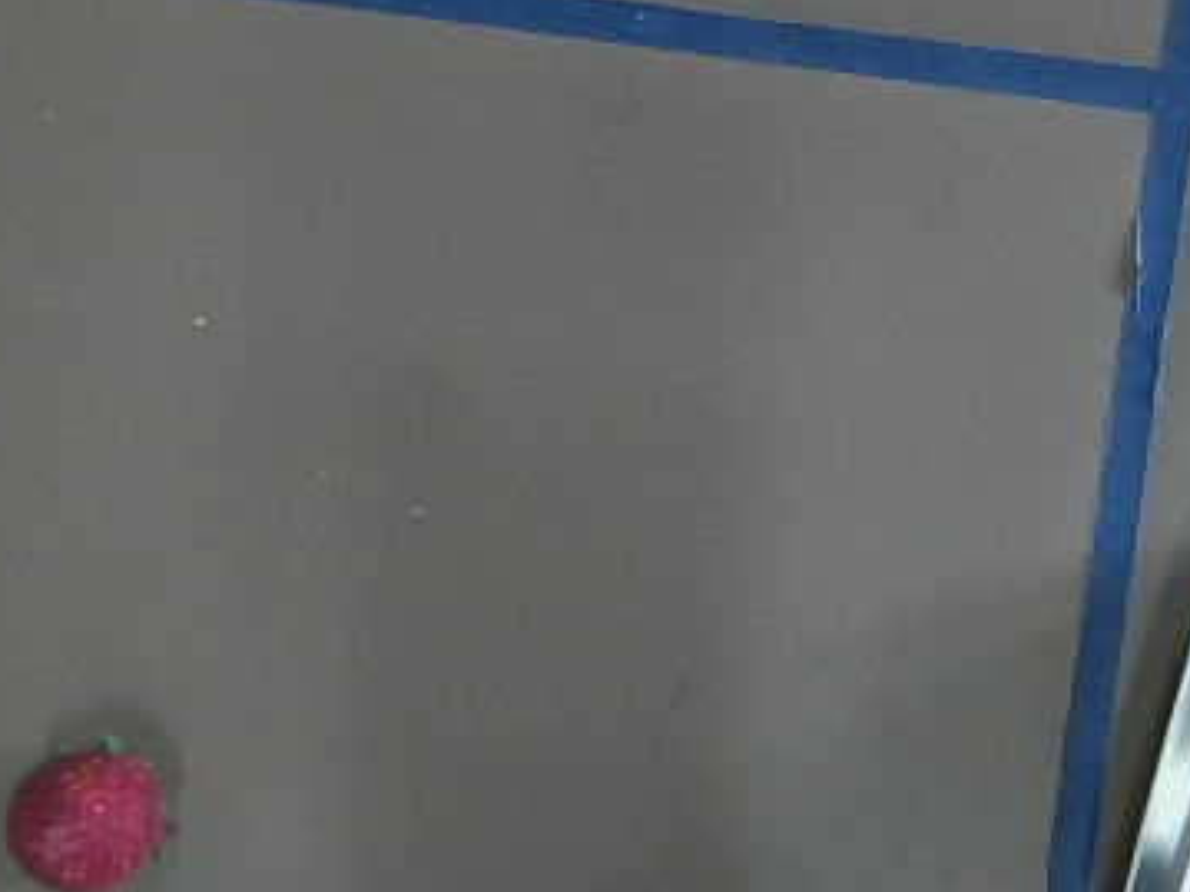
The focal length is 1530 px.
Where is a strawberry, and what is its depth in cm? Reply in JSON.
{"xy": [84, 817], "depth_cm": 33.0}
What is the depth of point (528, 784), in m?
0.35
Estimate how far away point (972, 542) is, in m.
0.35
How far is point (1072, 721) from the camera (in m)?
0.35
